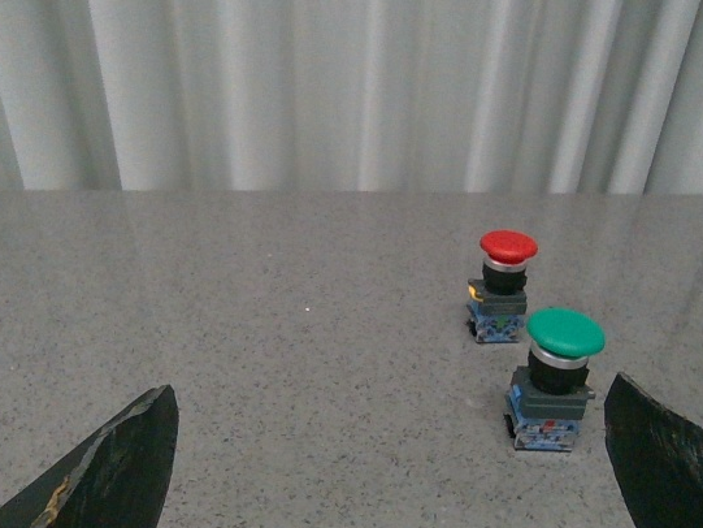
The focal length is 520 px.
- If you measured straight from pixel [599, 293] to pixel [238, 152] with a ruler, what would you get?
- The distance is about 442 mm.
- Tell me how far into the scene pixel [511, 463] sits, measured from the camera.
- About 277 mm.
- So how far away from us is pixel [238, 152] in this picture?
- Roughly 655 mm.
- Distance of pixel [338, 448] relative to pixel [285, 34]?
- I'd say 500 mm.
- Measure how far pixel [511, 463] and pixel [587, 186] are from each other.
- It's about 515 mm.
- how far away is pixel [587, 186] from the camera in this shot
- Roughly 691 mm.
- depth from camera for pixel [599, 293]
- It's about 450 mm away.
